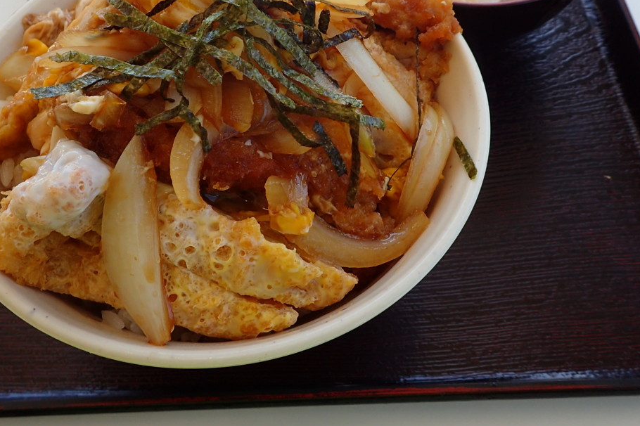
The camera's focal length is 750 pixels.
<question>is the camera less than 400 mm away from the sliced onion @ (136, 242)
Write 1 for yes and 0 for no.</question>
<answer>1</answer>
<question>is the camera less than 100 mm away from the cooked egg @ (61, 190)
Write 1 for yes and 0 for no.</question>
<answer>0</answer>
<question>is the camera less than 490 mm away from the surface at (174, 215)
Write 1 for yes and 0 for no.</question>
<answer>1</answer>
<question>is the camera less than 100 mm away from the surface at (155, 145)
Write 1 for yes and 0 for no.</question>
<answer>0</answer>
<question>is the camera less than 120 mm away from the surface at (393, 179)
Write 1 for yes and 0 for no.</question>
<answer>0</answer>
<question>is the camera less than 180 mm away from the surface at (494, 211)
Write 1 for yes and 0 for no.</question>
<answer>0</answer>
